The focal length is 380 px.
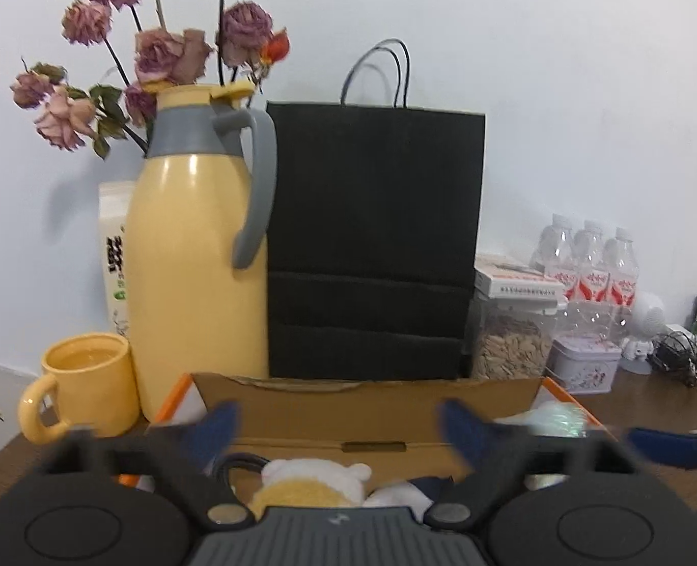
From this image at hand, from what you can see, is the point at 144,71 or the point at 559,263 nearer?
the point at 144,71

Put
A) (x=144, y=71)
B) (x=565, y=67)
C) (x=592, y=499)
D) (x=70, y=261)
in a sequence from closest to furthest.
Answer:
(x=592, y=499), (x=144, y=71), (x=565, y=67), (x=70, y=261)

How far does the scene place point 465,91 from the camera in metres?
0.48

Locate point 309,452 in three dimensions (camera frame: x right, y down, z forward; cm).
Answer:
(-3.4, 14.8, 30.9)

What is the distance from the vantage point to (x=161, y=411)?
232 mm

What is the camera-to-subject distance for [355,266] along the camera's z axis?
0.43 m

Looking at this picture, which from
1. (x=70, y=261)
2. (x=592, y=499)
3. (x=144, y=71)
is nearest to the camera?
(x=592, y=499)

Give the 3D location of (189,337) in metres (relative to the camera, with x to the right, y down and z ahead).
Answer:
(-0.133, 0.044, 0.296)

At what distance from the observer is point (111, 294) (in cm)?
37.2

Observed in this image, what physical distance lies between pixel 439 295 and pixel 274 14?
0.47 metres

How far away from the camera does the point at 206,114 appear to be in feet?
0.93

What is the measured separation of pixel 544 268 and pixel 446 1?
430 millimetres

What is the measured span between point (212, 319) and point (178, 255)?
0.197 feet

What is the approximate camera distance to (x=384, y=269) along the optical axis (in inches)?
16.97

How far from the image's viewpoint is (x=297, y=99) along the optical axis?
0.49 meters

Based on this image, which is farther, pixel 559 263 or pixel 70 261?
pixel 70 261

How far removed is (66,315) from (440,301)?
2.165ft

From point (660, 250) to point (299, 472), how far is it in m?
0.70

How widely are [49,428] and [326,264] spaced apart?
34.3 centimetres

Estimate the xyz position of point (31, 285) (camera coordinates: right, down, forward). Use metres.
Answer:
(-0.637, -0.009, 0.568)

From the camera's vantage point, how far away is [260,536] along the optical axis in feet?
0.17

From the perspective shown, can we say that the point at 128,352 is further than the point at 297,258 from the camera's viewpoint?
No

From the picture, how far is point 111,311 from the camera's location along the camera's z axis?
0.38 metres
